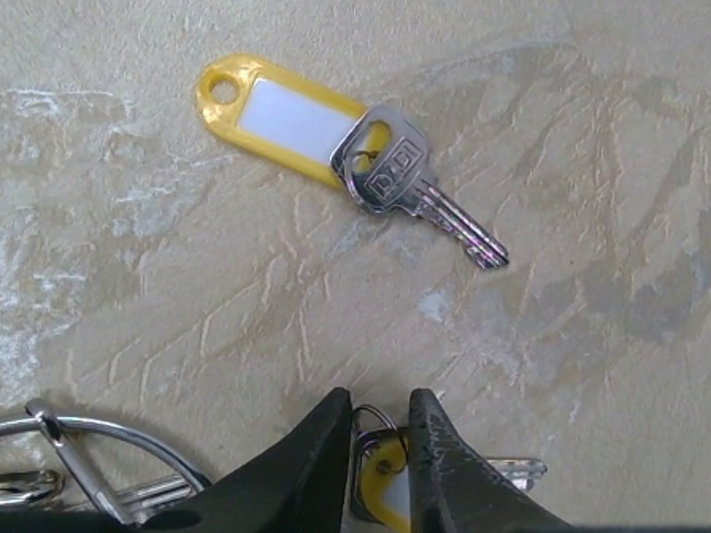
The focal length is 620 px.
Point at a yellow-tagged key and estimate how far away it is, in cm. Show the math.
Position in the image: (256, 103)
Edges: (199, 79), (340, 142)
Size in the image = √((340 - 199)² + (142 - 79)²) = 154 px
True size ≈ 3.5 cm
Distance from the camera = focal length × true size / size in the image = 620 × 3.5 / 154 = 14.1 cm
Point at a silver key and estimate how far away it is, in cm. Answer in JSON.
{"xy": [397, 180], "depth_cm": 15.3}
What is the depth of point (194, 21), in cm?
14.4
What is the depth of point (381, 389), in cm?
15.6
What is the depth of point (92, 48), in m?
0.138
